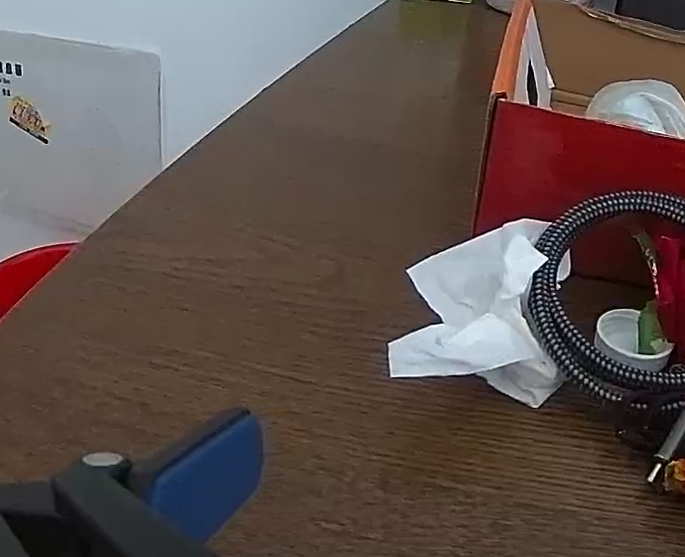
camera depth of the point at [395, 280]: 29.5 cm
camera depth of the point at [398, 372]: 21.0 cm
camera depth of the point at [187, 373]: 24.4 cm
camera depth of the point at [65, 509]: 9.2 cm
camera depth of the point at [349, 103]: 45.0 cm
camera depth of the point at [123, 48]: 97.9 cm
